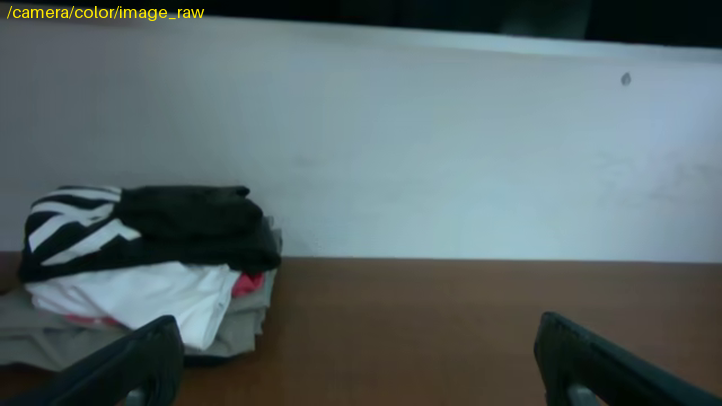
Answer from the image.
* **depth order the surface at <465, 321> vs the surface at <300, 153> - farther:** surface at <300, 153>
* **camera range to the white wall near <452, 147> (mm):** 625
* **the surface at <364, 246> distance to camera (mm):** 672
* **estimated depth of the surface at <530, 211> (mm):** 663
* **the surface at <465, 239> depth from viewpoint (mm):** 675
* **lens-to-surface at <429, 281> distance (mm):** 600
